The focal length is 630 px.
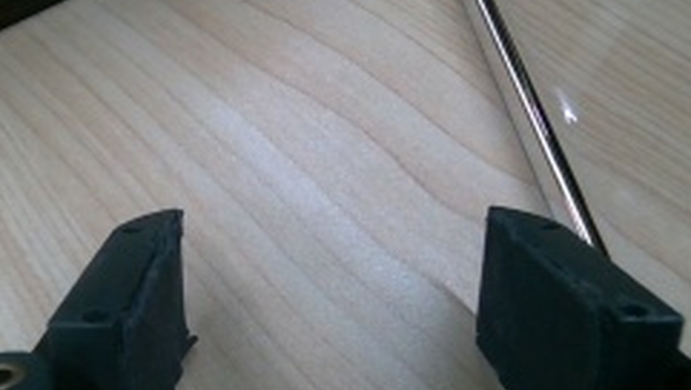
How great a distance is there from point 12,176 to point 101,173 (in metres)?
0.018

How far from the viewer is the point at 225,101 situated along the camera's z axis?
0.437 feet

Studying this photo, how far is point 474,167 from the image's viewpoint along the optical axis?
5.07 inches

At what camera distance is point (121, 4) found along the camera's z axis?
0.483ft

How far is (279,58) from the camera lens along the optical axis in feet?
0.464

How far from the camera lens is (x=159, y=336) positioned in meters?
0.072

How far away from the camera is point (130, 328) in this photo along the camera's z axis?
60 millimetres

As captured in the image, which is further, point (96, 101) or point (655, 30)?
point (655, 30)

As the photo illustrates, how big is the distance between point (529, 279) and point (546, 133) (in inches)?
2.42

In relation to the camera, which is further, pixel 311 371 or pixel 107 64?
pixel 107 64

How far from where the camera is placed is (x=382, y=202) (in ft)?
0.403

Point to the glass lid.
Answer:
[511,67]

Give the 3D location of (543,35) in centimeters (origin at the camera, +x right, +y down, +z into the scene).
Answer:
(4.5, -3.7, 15.1)

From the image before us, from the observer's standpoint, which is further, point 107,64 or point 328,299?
point 107,64

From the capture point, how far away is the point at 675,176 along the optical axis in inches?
5.17

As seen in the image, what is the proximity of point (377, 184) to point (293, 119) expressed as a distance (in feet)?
0.077

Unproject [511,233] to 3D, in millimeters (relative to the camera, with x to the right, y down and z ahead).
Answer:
(22, 5, 85)

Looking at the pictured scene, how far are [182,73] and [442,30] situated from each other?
6.2 centimetres
